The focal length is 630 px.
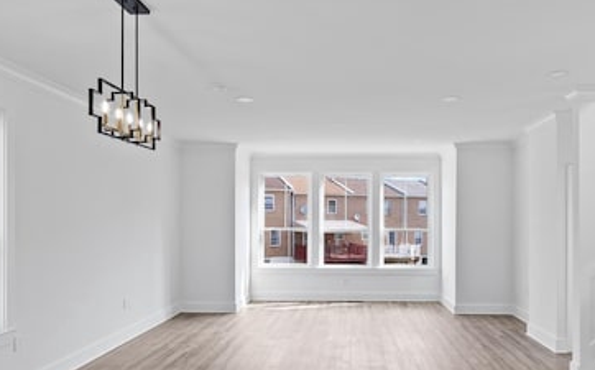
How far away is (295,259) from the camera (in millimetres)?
10886

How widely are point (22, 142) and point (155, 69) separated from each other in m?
1.28

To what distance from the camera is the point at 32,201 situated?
5279 millimetres

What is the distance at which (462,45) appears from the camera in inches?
156

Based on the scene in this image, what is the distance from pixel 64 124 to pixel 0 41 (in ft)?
5.54

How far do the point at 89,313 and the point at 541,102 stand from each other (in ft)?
16.0

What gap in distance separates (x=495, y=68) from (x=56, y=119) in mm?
3775

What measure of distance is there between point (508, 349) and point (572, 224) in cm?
186

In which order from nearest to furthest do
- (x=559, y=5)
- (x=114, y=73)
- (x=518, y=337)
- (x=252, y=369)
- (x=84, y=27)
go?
(x=559, y=5) → (x=84, y=27) → (x=114, y=73) → (x=252, y=369) → (x=518, y=337)

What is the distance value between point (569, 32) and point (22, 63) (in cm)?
385

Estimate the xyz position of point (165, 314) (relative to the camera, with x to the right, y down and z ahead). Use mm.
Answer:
(-1809, 1792, 8806)

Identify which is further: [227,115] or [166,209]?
[166,209]

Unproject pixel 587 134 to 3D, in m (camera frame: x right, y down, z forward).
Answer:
(2.56, -0.45, 5.35)

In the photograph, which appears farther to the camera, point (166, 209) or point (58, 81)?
point (166, 209)

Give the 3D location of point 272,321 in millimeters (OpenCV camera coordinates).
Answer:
(-336, 1860, 8591)

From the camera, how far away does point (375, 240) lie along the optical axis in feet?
34.9

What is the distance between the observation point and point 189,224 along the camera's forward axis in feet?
31.2

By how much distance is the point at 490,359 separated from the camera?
20.3 feet

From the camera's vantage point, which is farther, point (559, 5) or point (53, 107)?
point (53, 107)

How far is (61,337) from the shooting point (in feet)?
19.0

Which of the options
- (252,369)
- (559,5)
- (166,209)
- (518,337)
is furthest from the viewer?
(166,209)

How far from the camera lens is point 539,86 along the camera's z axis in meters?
5.18

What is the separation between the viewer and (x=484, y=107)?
620 centimetres
